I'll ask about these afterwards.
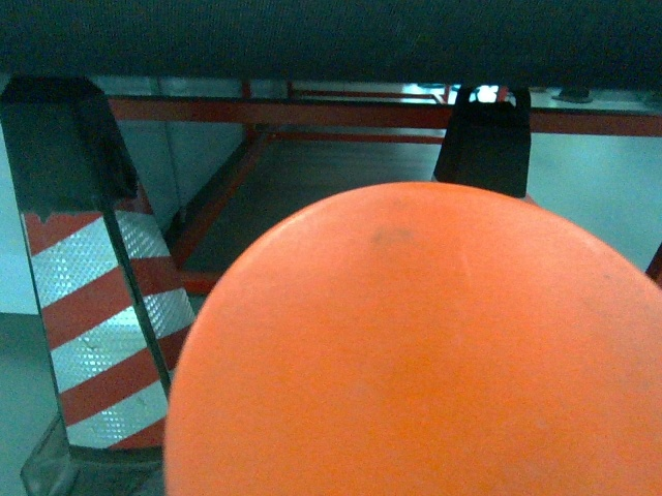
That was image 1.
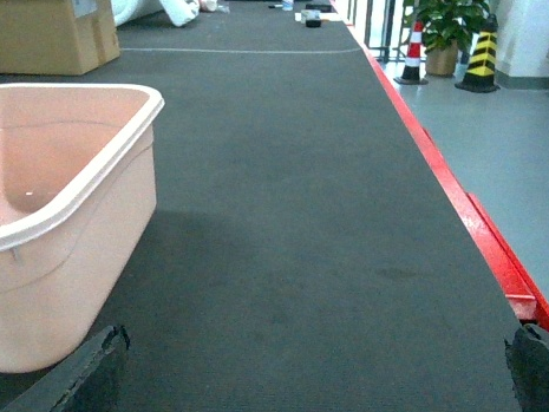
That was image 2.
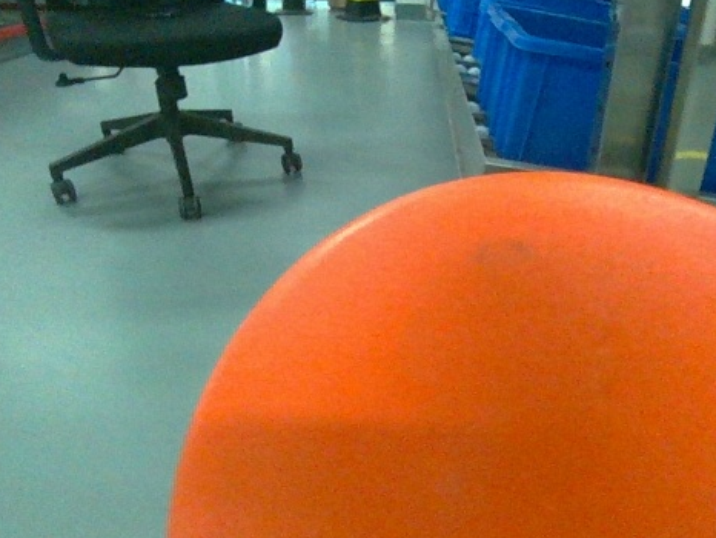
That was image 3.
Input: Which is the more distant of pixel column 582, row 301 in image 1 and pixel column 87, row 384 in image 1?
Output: Between pixel column 87, row 384 in image 1 and pixel column 582, row 301 in image 1, the one that lies farther from the camera is pixel column 87, row 384 in image 1.
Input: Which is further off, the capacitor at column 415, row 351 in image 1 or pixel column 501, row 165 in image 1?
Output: Looking at the capacitor at column 415, row 351 in image 1 and pixel column 501, row 165 in image 1, the one further back is pixel column 501, row 165 in image 1.
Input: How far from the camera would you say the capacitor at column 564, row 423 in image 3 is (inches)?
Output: The depth of the capacitor at column 564, row 423 in image 3 is 2.5in.
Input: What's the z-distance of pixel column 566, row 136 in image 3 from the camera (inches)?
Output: The distance between the lens and pixel column 566, row 136 in image 3 is 31.6in.
